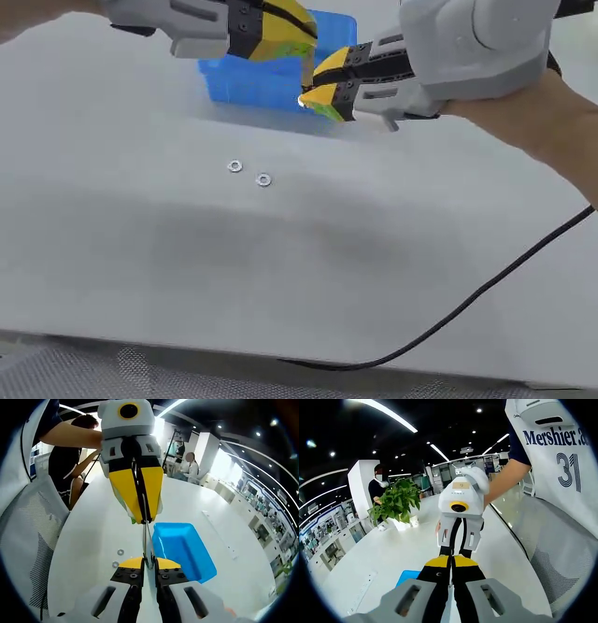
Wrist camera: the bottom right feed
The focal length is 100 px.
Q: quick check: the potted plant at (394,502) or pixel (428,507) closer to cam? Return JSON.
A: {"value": "potted plant at (394,502)"}
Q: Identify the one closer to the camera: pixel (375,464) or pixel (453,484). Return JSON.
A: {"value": "pixel (453,484)"}
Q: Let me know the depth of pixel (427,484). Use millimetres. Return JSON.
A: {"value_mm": 1783}
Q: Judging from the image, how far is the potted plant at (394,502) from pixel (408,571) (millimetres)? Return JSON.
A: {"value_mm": 411}
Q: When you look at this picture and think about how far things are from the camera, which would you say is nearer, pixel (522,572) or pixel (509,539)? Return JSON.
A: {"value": "pixel (522,572)"}
